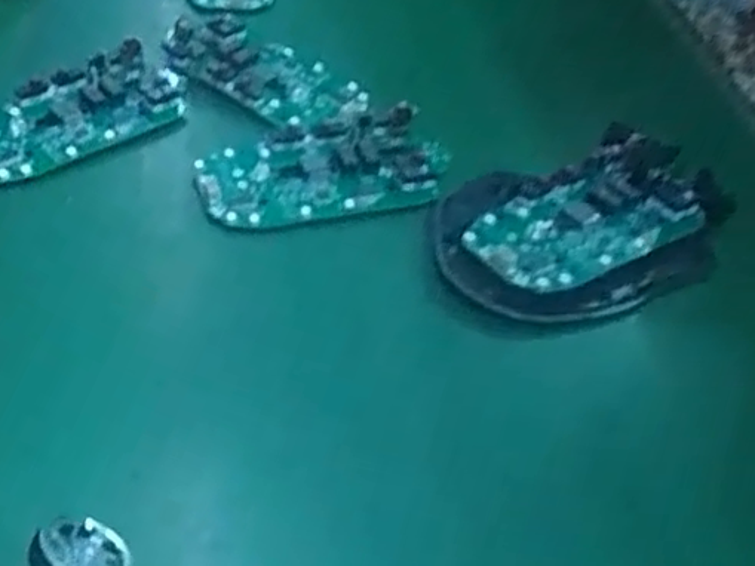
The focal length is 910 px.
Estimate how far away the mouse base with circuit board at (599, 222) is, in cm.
32.7
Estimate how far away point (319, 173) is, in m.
0.334
